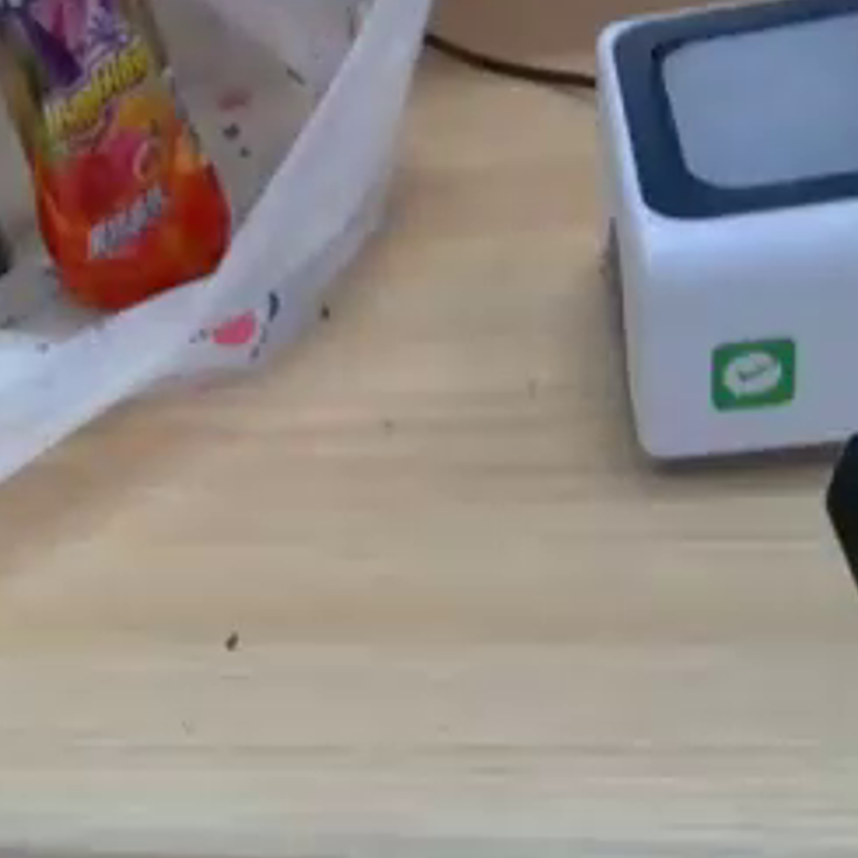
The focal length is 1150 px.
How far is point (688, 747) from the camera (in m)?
0.23
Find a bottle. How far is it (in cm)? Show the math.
Pixel: (131, 204)
Endpoints: (7, 107), (161, 50)
Size in pixels = √((161 − 7)² + (107 − 50)²) = 164 px
Physical size ≈ 5.0 cm
Depth = focal length × physical size / size in pixels = 1150 × 5.0 / 164 = 35.1 cm
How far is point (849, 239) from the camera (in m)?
0.24
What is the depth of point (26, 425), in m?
0.31
